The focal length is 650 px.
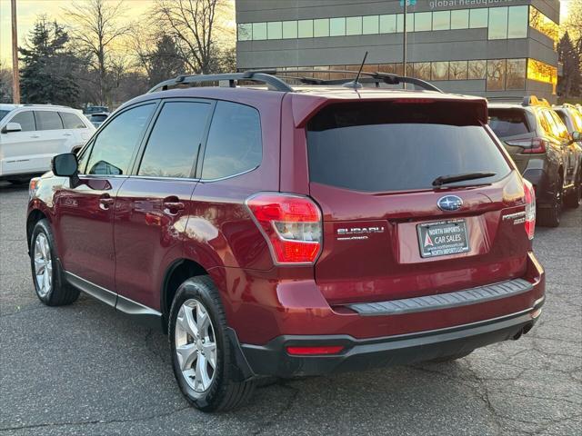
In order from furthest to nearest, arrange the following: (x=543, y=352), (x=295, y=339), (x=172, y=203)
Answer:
(x=543, y=352), (x=172, y=203), (x=295, y=339)

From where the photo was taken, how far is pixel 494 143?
3.74 metres

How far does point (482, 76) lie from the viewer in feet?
190

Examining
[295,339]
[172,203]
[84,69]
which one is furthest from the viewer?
[84,69]

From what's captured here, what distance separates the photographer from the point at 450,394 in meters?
3.79

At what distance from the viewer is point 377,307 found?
304cm

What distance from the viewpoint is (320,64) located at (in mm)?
62406

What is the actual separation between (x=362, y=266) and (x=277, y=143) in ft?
2.33

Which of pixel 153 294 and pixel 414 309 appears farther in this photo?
pixel 153 294

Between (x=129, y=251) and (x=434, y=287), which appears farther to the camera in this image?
(x=129, y=251)

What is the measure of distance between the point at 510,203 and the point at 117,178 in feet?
8.25

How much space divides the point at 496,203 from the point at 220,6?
56966mm

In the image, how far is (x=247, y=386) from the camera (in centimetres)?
340

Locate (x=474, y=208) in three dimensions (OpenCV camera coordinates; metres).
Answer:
(0.93, -0.05, 3.32)

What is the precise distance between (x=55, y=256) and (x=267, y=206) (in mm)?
2975

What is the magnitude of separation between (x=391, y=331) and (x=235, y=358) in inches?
30.7

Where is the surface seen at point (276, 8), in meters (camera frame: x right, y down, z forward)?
(-1.36, -20.22, 62.91)

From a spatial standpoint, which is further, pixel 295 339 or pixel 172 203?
pixel 172 203

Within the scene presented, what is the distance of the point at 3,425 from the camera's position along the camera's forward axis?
11.2ft

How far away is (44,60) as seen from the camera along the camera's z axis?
184 feet

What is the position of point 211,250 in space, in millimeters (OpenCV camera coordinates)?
(-404, 164, 3312)

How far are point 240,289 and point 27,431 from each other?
135 centimetres

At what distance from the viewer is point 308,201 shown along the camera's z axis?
2.98 metres
